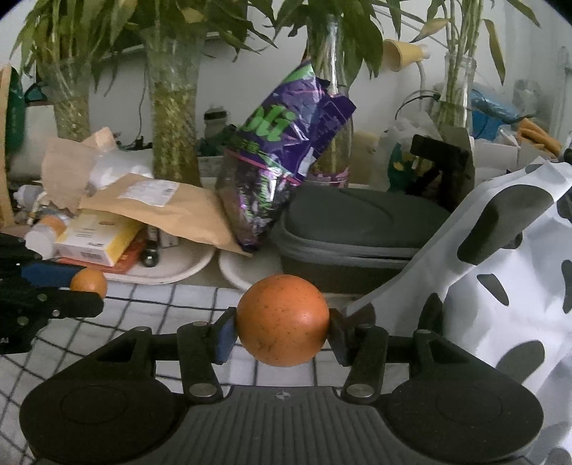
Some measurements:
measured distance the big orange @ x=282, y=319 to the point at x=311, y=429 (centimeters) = 6.8
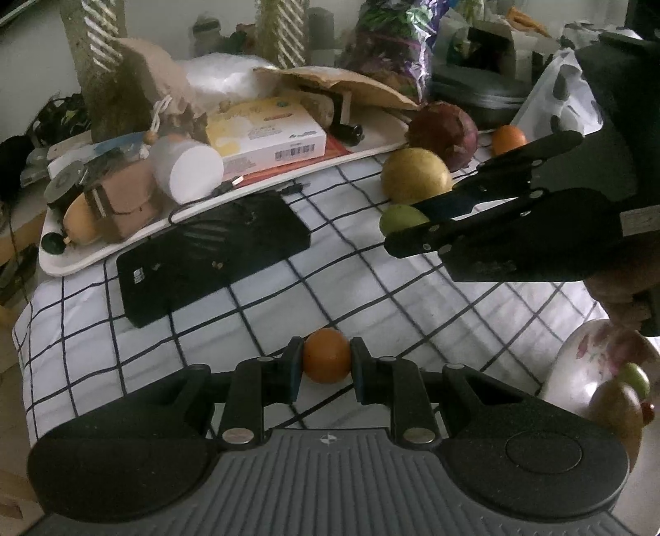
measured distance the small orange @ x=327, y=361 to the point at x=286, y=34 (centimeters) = 38.6
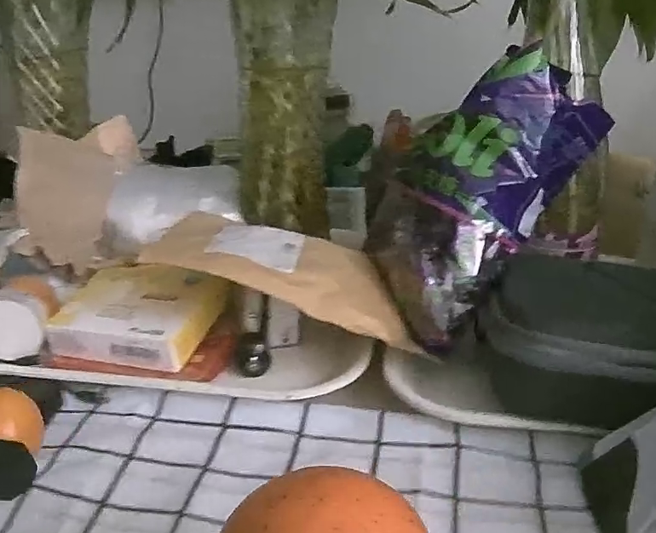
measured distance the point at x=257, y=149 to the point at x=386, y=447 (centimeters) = 27.4
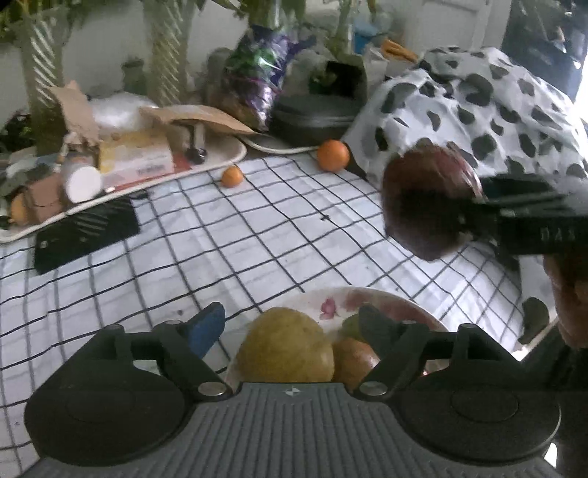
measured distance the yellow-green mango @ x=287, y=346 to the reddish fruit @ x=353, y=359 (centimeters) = 5.6
